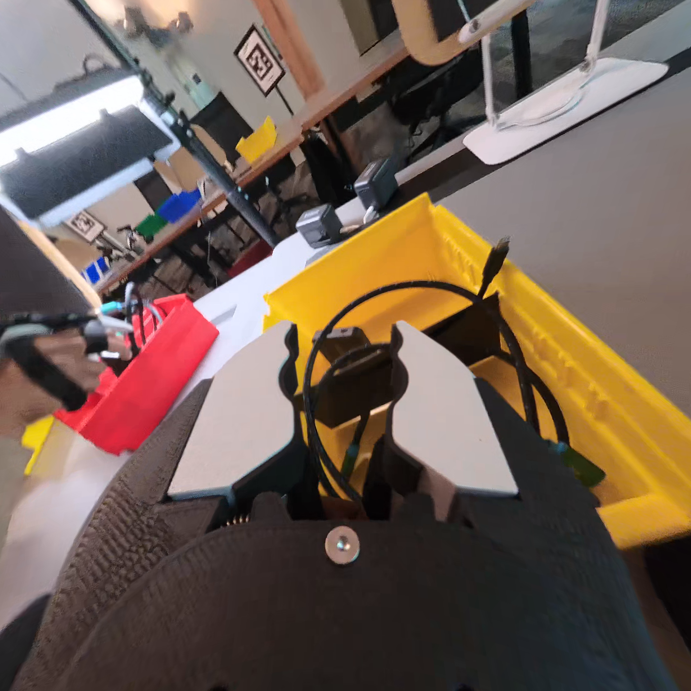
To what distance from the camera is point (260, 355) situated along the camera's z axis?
10.2 centimetres

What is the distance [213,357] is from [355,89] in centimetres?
146.2

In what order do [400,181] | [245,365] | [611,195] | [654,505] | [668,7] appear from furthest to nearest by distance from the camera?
1. [668,7]
2. [400,181]
3. [611,195]
4. [654,505]
5. [245,365]

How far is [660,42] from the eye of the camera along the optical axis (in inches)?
16.43

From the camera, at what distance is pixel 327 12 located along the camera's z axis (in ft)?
15.269

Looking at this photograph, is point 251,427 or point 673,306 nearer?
point 251,427

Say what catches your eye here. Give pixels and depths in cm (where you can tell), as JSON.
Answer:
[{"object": "red bin", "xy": [149, 377], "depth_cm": 51.1}, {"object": "black HDMI plug", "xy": [494, 265], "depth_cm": 19.0}, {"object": "thin black cable", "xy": [407, 287]}, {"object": "yellow bin", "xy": [582, 377], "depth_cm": 15.5}]

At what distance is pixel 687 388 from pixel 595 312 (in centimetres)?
8.1

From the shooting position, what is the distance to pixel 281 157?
1.509 m

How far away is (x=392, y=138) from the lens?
9.434 feet

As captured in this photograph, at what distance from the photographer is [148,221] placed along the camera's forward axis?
2122mm

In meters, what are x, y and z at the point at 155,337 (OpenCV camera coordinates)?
(-0.340, -0.015, 0.519)

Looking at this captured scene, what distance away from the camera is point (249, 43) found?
2.051m

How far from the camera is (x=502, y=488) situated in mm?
62

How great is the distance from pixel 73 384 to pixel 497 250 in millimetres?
430

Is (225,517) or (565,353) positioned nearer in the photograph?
(225,517)

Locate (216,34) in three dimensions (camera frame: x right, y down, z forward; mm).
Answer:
(-1893, -4552, 4242)

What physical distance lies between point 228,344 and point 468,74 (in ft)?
6.201
